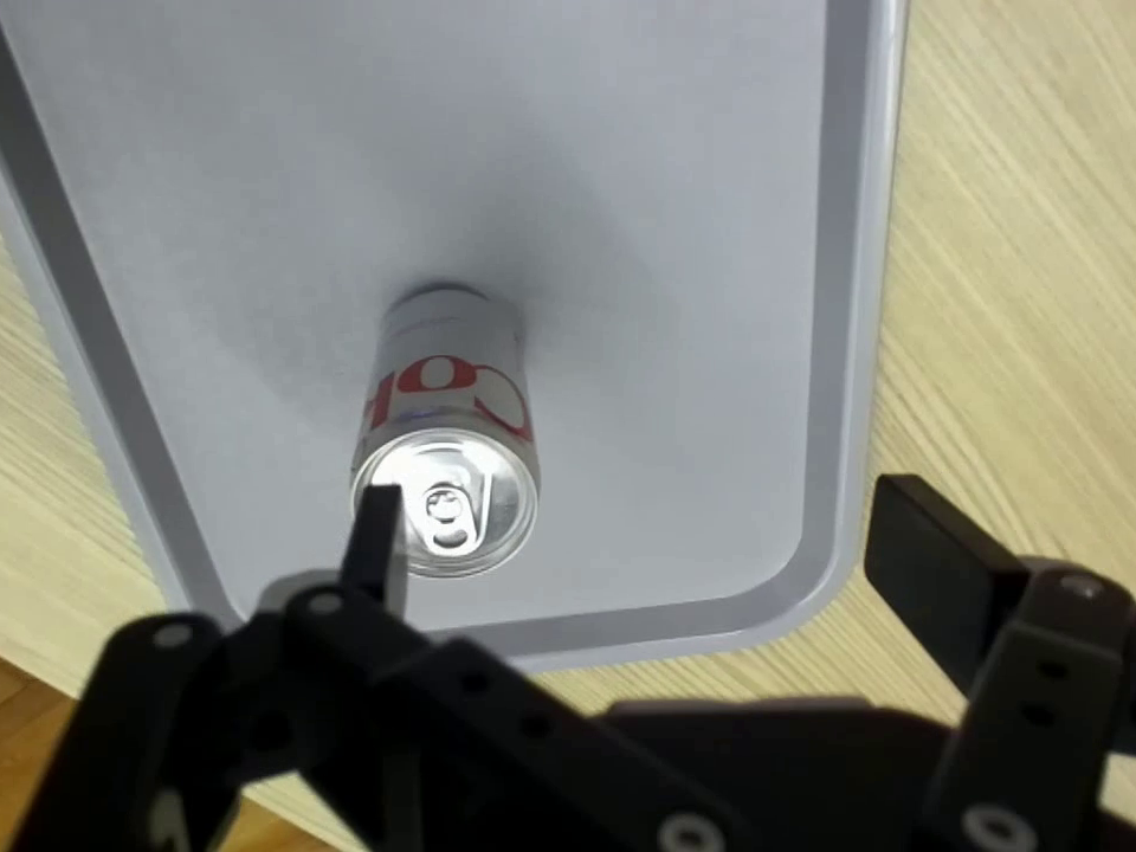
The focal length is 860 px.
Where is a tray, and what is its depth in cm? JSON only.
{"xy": [679, 296], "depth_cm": 32.9}
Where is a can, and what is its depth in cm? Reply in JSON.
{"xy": [450, 378], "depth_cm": 25.7}
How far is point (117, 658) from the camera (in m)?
0.102
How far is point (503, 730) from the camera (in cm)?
8.2
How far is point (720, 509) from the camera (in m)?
0.380
